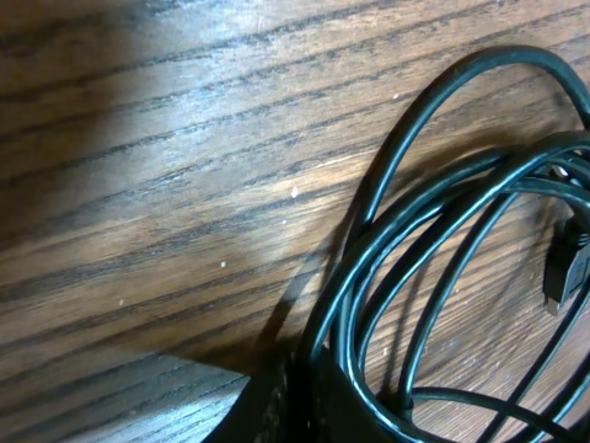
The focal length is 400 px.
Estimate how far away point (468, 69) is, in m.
0.087
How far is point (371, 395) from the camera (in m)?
0.106
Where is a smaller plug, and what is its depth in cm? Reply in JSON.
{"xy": [572, 251], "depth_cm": 14.2}
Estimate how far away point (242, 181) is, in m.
0.073
